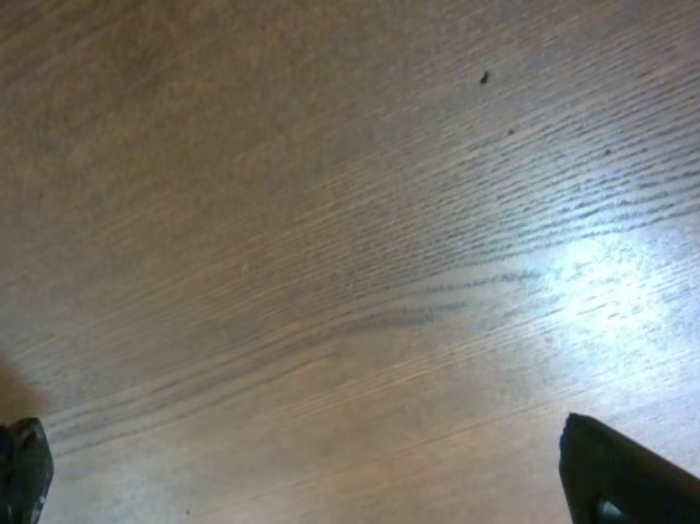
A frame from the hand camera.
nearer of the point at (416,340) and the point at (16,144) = point at (16,144)
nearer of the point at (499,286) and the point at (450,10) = point at (450,10)
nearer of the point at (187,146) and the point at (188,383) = point at (187,146)
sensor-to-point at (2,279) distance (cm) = 21.2
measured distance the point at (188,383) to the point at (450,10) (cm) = 20.1
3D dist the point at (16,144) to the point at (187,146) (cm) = 6.9
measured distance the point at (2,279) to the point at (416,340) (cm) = 19.4
